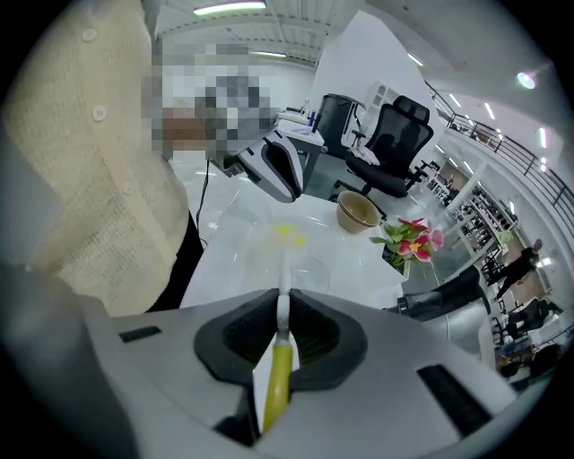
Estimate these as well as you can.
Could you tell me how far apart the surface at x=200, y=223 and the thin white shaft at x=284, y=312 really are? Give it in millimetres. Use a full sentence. The thin white shaft at x=284, y=312 lies at a distance from the surface at x=200, y=223 of about 1341 mm.
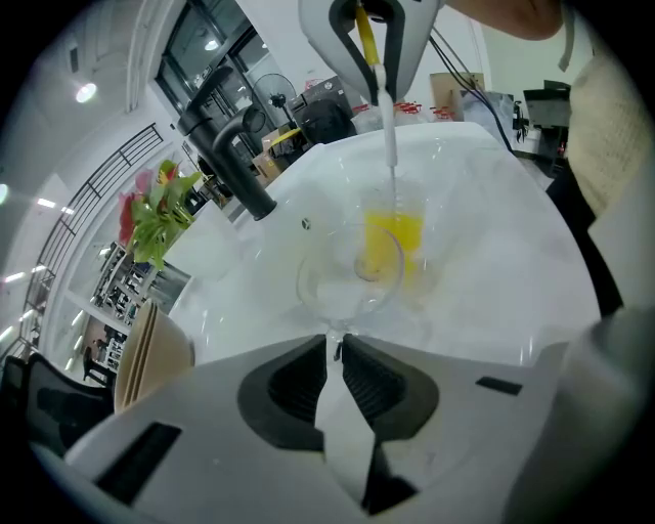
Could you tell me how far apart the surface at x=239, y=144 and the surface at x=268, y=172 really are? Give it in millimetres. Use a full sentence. The surface at x=268, y=172 lies at a distance from the surface at x=239, y=144 of about 1867 mm.
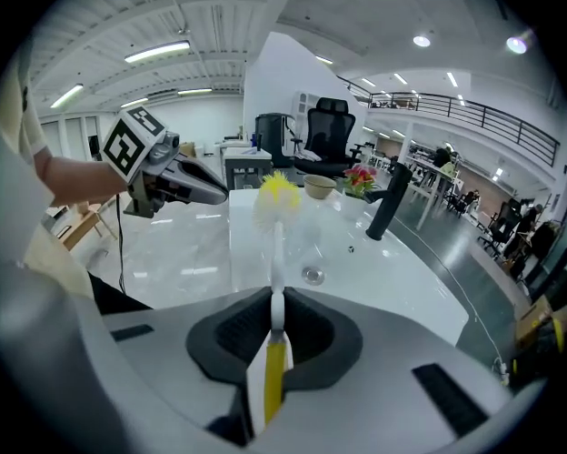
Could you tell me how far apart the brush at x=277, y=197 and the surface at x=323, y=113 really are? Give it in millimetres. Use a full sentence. The surface at x=323, y=113 lies at a distance from the brush at x=277, y=197 of about 1684 mm.
